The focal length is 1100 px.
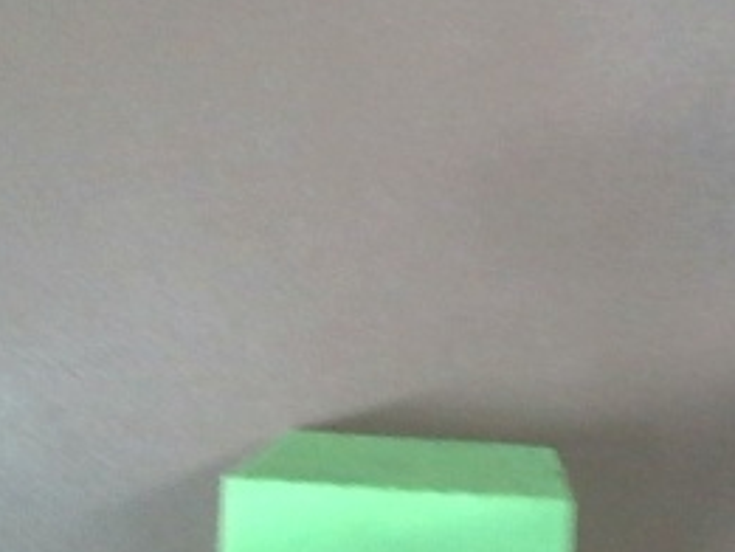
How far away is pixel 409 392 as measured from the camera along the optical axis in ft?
0.809

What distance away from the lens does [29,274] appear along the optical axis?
0.838ft

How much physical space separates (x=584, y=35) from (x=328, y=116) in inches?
2.38

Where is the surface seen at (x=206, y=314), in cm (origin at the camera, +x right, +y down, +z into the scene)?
(-3.5, 0.9, 25.1)

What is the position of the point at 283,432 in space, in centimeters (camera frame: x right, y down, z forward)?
(-1.8, 3.5, 24.9)

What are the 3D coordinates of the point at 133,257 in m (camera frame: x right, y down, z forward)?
(-0.051, -0.004, 0.253)

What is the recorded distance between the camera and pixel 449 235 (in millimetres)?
246

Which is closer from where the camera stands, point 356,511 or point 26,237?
point 356,511

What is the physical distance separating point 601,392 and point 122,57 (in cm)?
13.1

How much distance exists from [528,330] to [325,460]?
0.059 m

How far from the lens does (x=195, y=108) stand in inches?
9.93

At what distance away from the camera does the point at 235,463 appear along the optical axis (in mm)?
251

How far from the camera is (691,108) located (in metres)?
0.241

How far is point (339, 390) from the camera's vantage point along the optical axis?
248 mm

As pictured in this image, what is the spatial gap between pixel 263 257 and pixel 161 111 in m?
0.040

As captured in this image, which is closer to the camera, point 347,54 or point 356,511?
point 356,511

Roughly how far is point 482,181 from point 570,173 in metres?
0.020

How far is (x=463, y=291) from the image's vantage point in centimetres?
24.6

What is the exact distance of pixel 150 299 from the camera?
0.829 feet

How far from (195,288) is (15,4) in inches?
2.94

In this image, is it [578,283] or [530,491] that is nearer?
[530,491]
